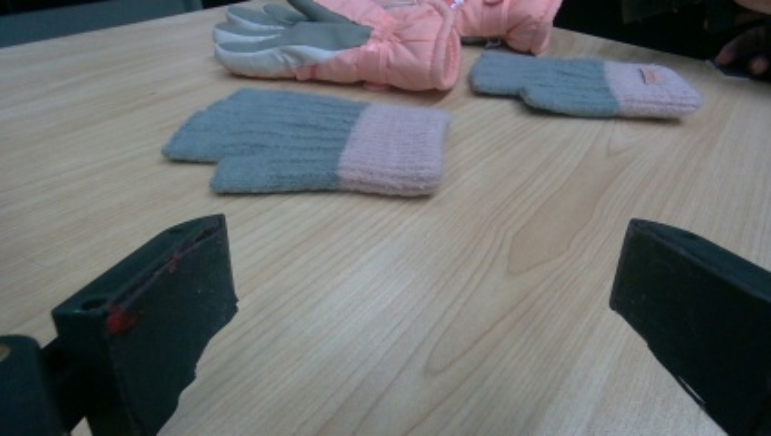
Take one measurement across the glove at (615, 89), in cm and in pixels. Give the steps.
Real span ≈ 15.5 cm
Endpoints: (471, 79), (699, 95)
Apparent span = √((699 − 471)² + (95 − 79)²) = 229 px
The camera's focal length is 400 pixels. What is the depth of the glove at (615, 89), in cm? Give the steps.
Depth = focal length × real span ÷ apparent span = 400 × 15.5 ÷ 229 = 27.1 cm
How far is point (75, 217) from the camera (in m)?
0.187
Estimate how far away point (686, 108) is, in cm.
26.7
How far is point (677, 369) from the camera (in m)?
0.074
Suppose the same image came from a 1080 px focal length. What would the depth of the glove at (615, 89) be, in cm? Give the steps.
Depth = focal length × real span ÷ apparent span = 1080 × 15.5 ÷ 229 = 73.1 cm
